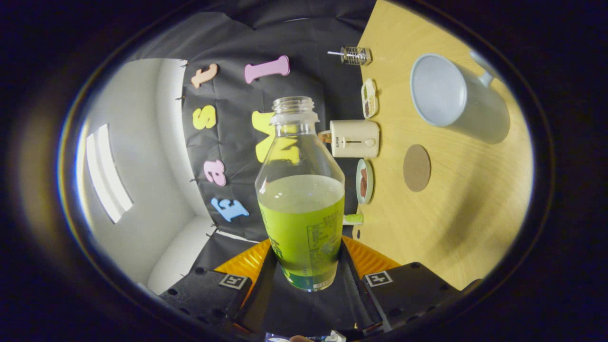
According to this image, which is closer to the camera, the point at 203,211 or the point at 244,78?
the point at 244,78

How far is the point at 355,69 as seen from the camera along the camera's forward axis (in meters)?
0.549

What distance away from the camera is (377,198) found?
1.786ft

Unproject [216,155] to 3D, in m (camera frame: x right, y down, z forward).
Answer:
(-0.636, -0.152, 0.914)

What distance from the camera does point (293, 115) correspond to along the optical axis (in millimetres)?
86

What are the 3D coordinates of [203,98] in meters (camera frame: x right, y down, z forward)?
(-0.734, -0.606, 0.739)

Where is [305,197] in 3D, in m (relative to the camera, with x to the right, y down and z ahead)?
(-0.002, 0.015, 0.082)

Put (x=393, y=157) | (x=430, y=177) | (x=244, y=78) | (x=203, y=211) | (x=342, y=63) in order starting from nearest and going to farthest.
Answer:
(x=430, y=177) → (x=393, y=157) → (x=342, y=63) → (x=244, y=78) → (x=203, y=211)

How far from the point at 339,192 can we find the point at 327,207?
13 mm

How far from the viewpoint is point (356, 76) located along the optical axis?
56.7 centimetres

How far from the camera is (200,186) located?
1.076 metres

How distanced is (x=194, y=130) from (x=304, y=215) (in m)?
1.209

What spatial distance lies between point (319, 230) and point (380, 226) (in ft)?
1.603

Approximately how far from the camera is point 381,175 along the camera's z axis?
20.03 inches

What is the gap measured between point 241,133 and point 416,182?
0.897 m

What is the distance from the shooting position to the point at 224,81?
676 mm

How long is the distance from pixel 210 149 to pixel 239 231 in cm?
81.5

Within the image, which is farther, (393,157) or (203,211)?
(203,211)

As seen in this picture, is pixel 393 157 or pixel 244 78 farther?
pixel 244 78

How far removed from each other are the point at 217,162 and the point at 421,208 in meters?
1.122

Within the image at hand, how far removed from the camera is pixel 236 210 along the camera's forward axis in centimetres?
110.2

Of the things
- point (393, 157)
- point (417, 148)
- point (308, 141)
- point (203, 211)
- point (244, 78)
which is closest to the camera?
point (308, 141)

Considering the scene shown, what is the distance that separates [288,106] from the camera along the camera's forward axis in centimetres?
8.6
